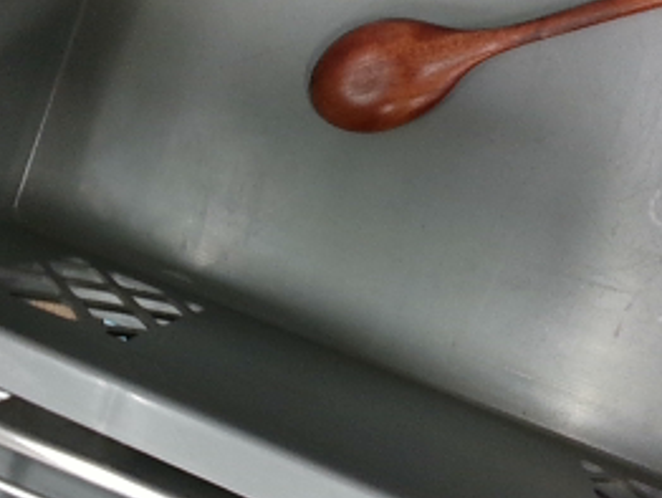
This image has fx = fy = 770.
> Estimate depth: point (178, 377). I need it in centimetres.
roughly 22.5 centimetres
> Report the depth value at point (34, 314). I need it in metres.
roughly 0.233 metres
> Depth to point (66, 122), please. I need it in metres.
roughly 0.335 metres
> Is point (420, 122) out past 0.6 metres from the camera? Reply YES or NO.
NO
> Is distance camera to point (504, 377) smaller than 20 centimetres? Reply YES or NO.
NO
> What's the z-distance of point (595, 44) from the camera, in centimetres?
roughly 29.7 centimetres
